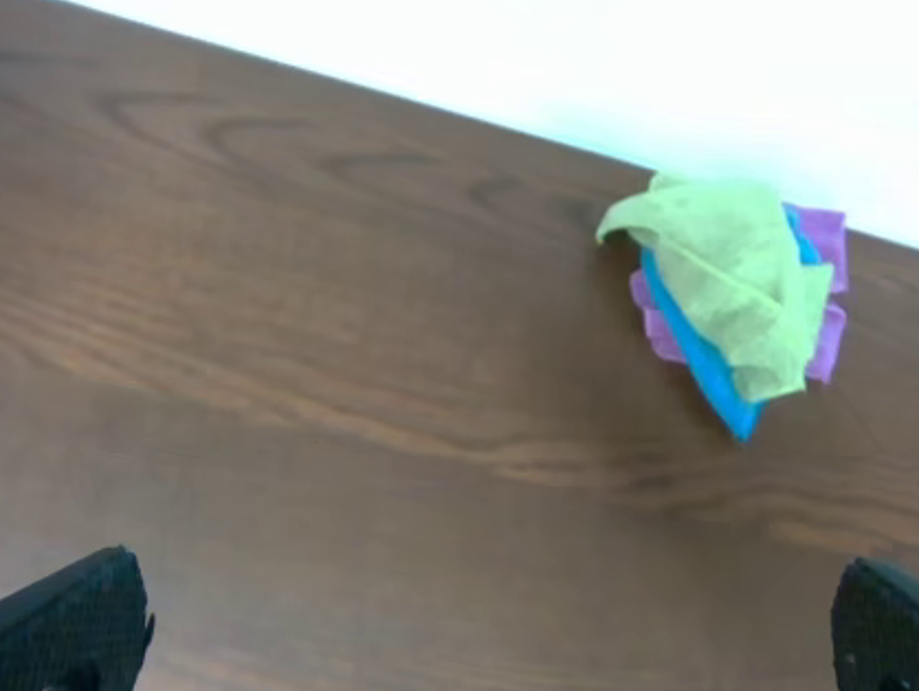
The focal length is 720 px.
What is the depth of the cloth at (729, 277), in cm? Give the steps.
Real size ≈ 11.9 cm
Edges: (685, 317), (787, 227)
Apparent size = √((787 - 685)² + (317 - 227)²) = 136 px
Depth = focal length · real size / apparent size = 720 · 11.9 / 136 = 63.0 cm
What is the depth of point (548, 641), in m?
0.494
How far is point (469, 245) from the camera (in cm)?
63.0
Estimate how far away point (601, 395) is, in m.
0.592
